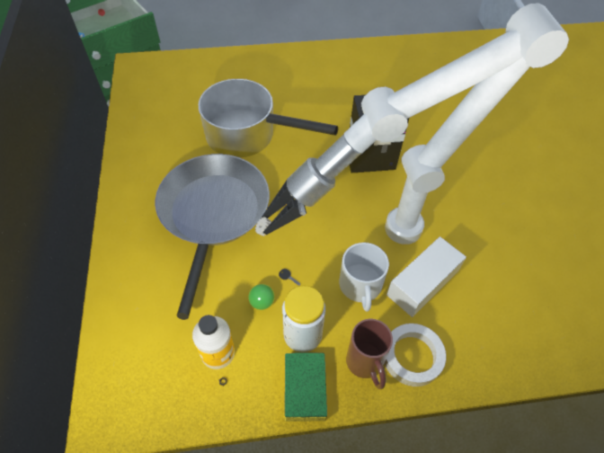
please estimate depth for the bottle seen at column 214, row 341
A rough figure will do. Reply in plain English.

81 cm, roughly.

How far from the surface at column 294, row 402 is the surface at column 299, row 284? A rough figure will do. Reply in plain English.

Looks like 24 cm.

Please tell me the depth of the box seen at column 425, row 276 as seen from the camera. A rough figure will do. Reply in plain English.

It's about 94 cm away.

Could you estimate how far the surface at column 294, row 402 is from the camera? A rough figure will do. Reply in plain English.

It's 83 cm away.

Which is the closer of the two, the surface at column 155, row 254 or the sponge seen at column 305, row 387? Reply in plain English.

The sponge seen at column 305, row 387 sits closer.

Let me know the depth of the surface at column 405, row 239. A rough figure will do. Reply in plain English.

That's 103 cm.

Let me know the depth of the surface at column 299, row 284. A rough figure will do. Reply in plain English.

99 cm.

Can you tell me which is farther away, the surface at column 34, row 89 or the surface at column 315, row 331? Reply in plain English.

The surface at column 34, row 89 is the more distant one.

